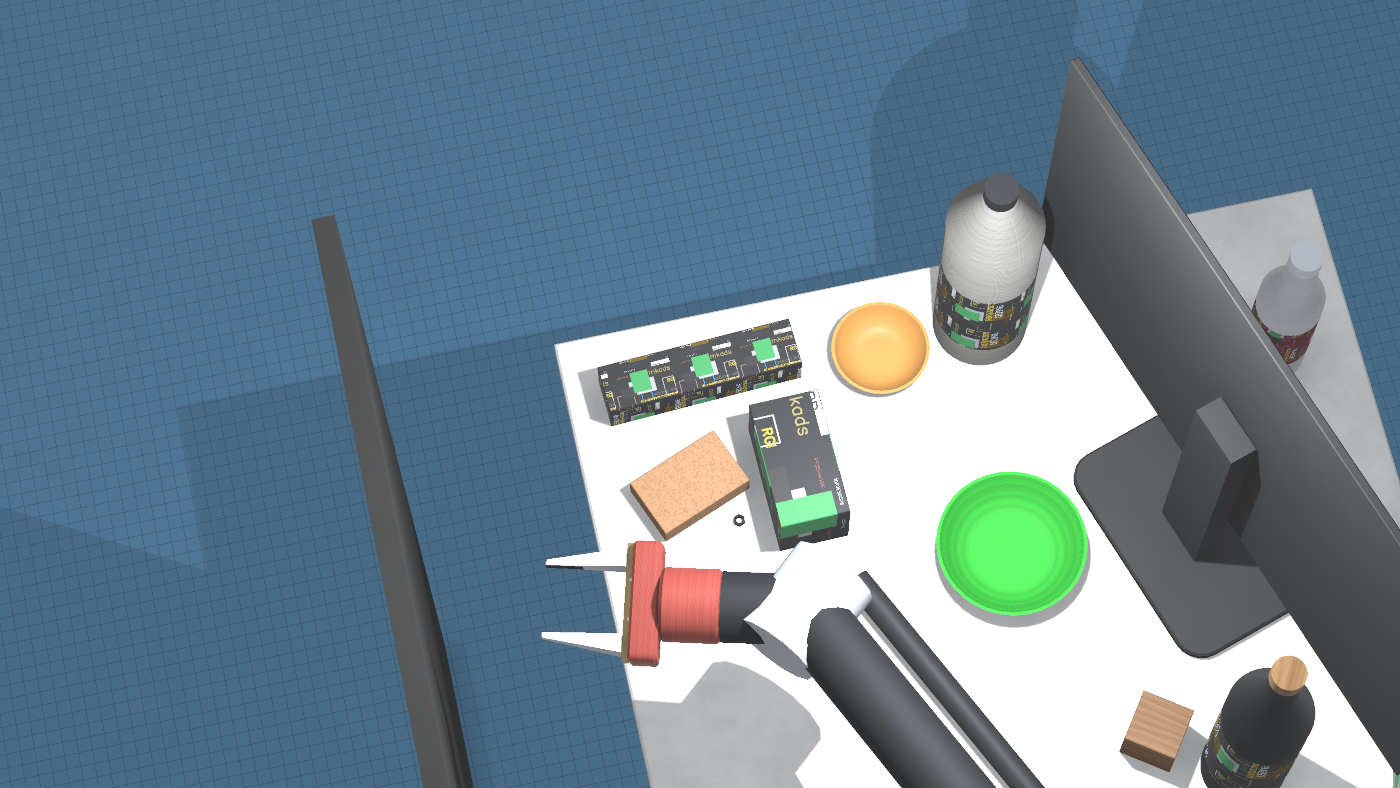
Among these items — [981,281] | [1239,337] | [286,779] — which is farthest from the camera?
[286,779]

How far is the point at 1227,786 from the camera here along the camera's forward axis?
327.8 centimetres

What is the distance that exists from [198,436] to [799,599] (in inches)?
57.60

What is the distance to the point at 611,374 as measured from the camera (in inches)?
134.99

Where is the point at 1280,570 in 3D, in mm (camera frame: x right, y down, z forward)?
(508, 154, 3258)

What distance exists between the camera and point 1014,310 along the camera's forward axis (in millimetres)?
3360

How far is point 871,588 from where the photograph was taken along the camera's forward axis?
11.059 ft

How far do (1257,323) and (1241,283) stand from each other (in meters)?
0.504

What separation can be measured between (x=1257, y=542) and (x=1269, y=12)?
4.786 ft

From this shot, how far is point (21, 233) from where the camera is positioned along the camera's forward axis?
450.3cm

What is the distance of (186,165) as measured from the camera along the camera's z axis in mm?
4533

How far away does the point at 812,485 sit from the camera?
132.19 inches

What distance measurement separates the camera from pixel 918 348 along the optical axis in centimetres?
346.4

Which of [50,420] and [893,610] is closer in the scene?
[893,610]

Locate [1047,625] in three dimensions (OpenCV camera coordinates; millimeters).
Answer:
(316, 210, 3384)

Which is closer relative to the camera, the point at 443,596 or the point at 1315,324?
the point at 1315,324

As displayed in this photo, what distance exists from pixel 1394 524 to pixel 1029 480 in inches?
20.77
